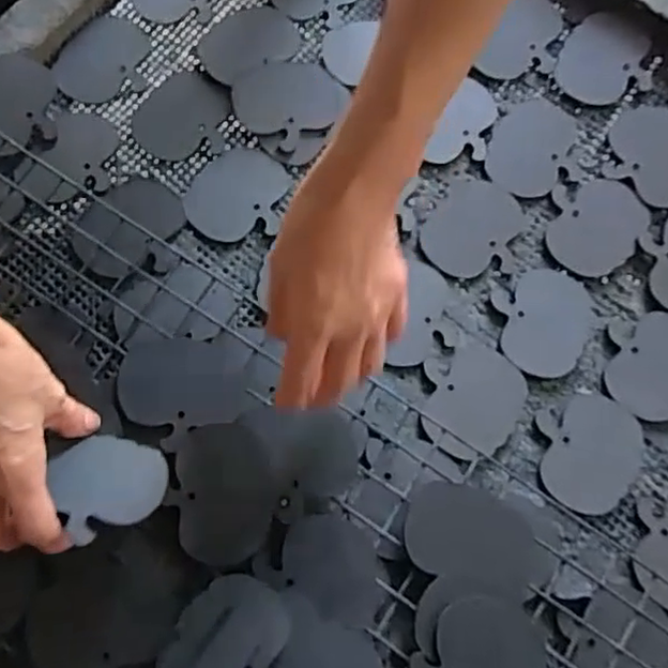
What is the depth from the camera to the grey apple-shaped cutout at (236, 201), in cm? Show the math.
Edges: (264, 153), (206, 238)
Physical size across the view ≈ 7.6 cm
Size in pixels = √((264 - 206)² + (238 - 153)²) = 103 px
Focal length ≈ 680 px
Distance from the camera = focal length × physical size / size in pixels = 680 × 7.6 / 103 = 50.2 cm
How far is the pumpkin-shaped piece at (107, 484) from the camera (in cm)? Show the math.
Edges: (54, 506), (165, 459)
Physical size across the view ≈ 6.8 cm
Size in pixels = √((165 - 54)² + (506 - 459)²) = 121 px
Distance from the camera = focal length × physical size / size in pixels = 680 × 6.8 / 121 = 38.2 cm
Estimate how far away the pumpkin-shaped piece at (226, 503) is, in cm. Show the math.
Edges: (225, 422), (225, 569)
Physical size across the view ≈ 8.8 cm
Size in pixels = 569 - 422 = 147 px
Distance from the camera = focal length × physical size / size in pixels = 680 × 8.8 / 147 = 40.7 cm
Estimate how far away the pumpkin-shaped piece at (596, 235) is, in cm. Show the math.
Edges: (629, 189), (564, 269)
Physical size across the view ≈ 7.6 cm
Size in pixels = √((629 - 564)² + (269 - 189)²) = 103 px
Distance from the camera = focal length × physical size / size in pixels = 680 × 7.6 / 103 = 50.2 cm
